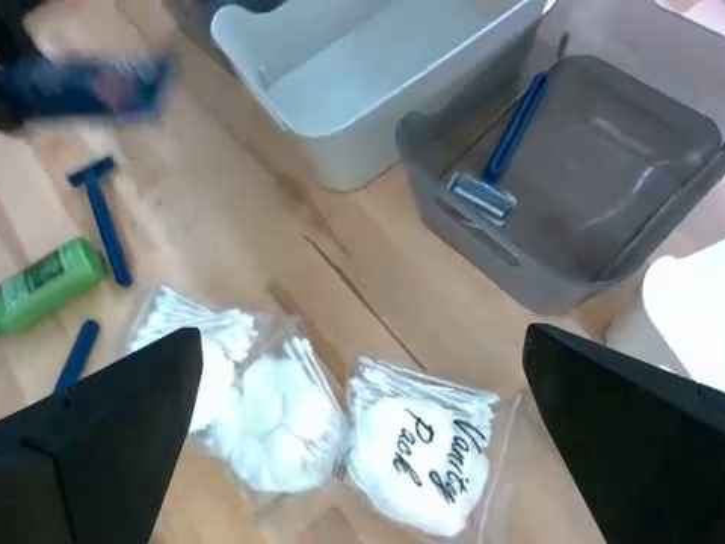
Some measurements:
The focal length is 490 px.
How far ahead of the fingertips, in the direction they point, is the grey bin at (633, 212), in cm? In the gripper's forward direction, the gap from the tips to the grey bin at (633, 212) measures 20.3 cm.
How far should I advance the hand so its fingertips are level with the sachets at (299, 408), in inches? In the pointing direction, the distance still to close between the jaws and the sachets at (299, 408) is 5.4 in.
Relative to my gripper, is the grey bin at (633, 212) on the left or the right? Aligning the TCP with the grey bin at (633, 212) requires a shift to the right.
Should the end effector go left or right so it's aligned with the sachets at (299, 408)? In this image, the sachets at (299, 408) sits on the gripper's left.
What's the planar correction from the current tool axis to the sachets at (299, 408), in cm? To center the sachets at (299, 408) on the tool axis, the gripper moves 2.7 cm left and 11.5 cm down.
